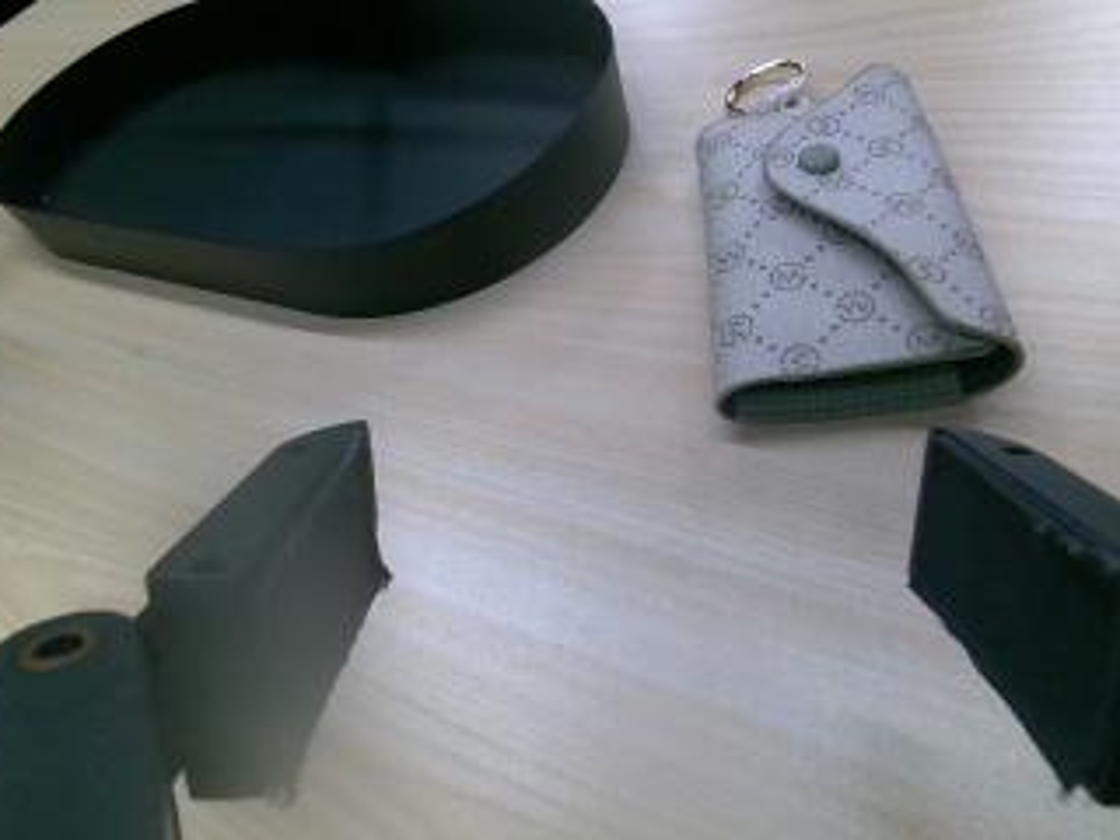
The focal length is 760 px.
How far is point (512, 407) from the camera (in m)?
0.207
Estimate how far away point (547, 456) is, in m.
0.194
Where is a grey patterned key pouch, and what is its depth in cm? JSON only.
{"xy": [862, 327], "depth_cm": 16.9}
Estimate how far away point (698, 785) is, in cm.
14.1
